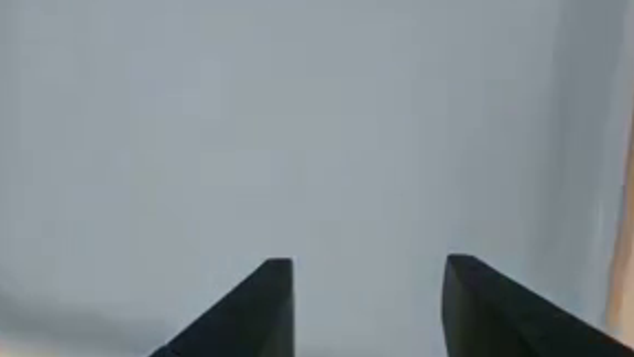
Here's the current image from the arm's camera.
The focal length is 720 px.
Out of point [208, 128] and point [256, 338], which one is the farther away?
point [208, 128]
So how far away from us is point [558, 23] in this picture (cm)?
roughly 32.1 centimeters
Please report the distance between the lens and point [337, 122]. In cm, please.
roughly 34.6 centimeters
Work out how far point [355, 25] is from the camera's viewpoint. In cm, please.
roughly 33.9 centimeters
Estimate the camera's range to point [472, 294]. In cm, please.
roughly 9.2 centimeters
